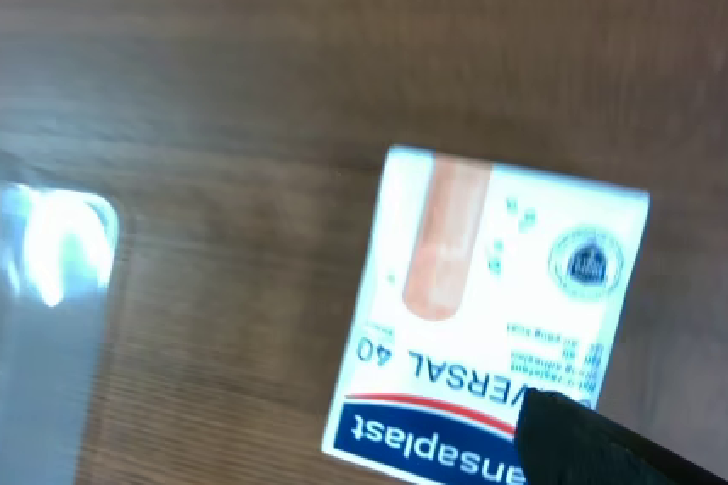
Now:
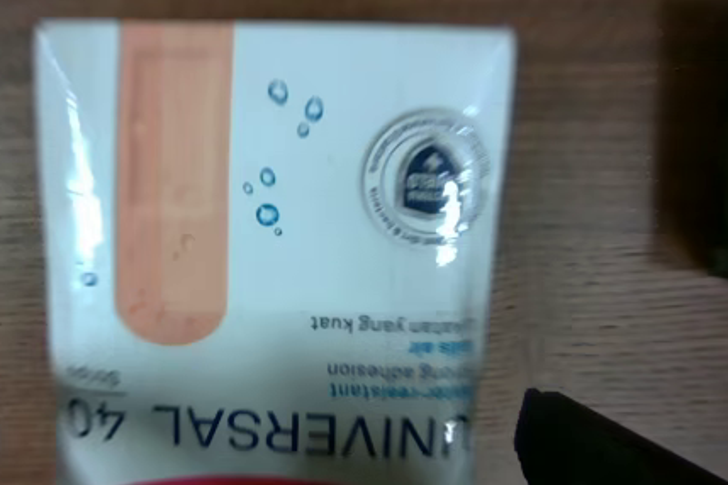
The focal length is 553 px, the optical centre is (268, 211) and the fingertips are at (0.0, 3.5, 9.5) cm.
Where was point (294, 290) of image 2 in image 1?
[501, 306]
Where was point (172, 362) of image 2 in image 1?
[424, 329]
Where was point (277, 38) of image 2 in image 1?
[515, 176]
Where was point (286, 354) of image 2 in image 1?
[488, 339]
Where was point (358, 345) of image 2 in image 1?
[532, 344]
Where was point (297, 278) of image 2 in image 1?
[504, 300]
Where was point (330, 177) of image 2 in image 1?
[532, 251]
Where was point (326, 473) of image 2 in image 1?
[499, 413]
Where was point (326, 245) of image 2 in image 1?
[523, 286]
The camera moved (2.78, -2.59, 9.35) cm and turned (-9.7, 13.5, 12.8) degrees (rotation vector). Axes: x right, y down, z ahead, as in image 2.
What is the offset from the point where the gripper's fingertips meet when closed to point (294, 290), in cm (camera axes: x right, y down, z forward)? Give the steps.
In image 1: (501, 306)
Lens distortion: small
Without the rotation = (501, 306) rotated by (9.7, -13.5, -12.8) degrees = (362, 173)
Disparity in y = 173 - 290 = -117 px
Pixels from centre = 173 - 211 = -38 px
Depth = (focal length × move down - pixels from centre × move ahead) / disparity = (553 × (-2.59) - (-38) × 9.35) / (-117) = (-1432.27 - (-355.3)) / (-117) = -1076.97 / (-117) = 9.2 cm
Right of the camera = (x - centre x) × depth / focal length = (294 - 268) × 9.2 / 553 = 0.4 cm
Down from the camera = (y - centre y) × depth / focal length = (290 - 211) × 9.2 / 553 = 1.3 cm
From the fingertips = (right, down, depth) - fingertips = (0.4, 1.3, 9.2) - (0.0, 3.5, 9.5) = (0.4, -2.2, -0.3) cm
Between the fingers? no
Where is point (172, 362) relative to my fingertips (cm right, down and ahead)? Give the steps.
In image 1: (424, 329)
Lens distortion: small
Without the rotation = (424, 329) rotated by (9.7, -13.5, -12.8) degrees = (300, 210)
Disparity in y = 210 - 362 = -152 px
Pixels from centre = 210 - 211 = -1 px
Depth = (focal length × move down - pixels from centre × move ahead) / disparity = (553 × (-2.59) - (-1) × 9.35) / (-152) = (-1432.27 - (-9.35)) / (-152) = -1422.92 / (-152) = 9.4 cm
Right of the camera = (x - centre x) × depth / focal length = (172 - 268) × 9.4 / 553 = -1.6 cm
Down from the camera = (y - centre y) × depth / focal length = (362 - 211) × 9.4 / 553 = 2.6 cm
From the fingertips = (right, down, depth) - fingertips = (-1.6, 2.6, 9.4) - (0.0, 3.5, 9.5) = (-1.6, -0.9, -0.1) cm
Between the fingers? yes
